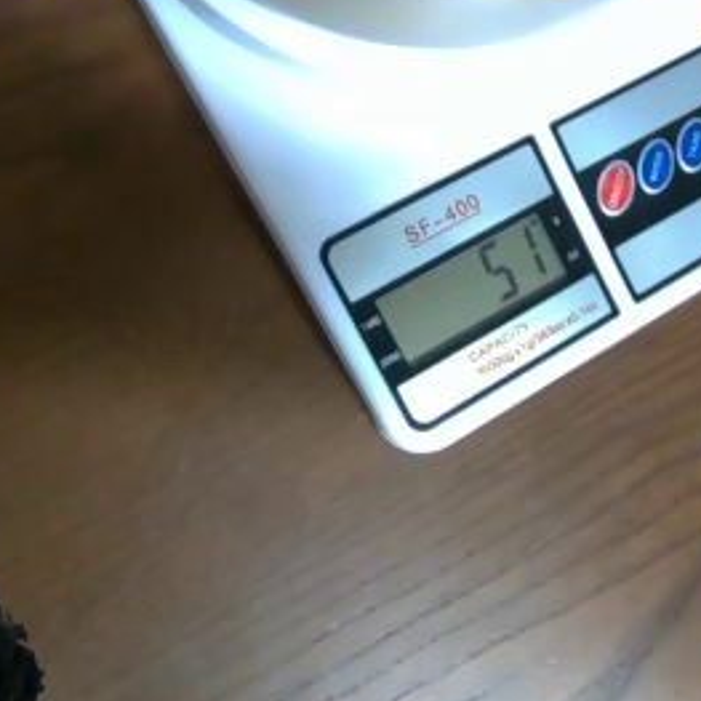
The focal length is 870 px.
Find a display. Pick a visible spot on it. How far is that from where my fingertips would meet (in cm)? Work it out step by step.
Where the fingertips would meet: at (438, 662), depth: about 9.5 cm
Display: at (507, 265), depth: about 23.1 cm
Forward = object depth - fingertip depth = 23.1 - 9.5 = 13.6 cm
Right of the fingertips: about 1.7 cm
Down from the fingertips: about -5.8 cm
Straight-line distance = sqrt(forward^2 + right^2 + down^2) = sqrt(13.6^2 + 1.7^2 + (-5.8)^2) = 14.9 cm
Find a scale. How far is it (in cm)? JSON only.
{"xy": [513, 190], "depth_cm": 23.2}
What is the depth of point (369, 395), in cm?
21.9
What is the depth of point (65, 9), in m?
0.228
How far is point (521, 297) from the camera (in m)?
0.232
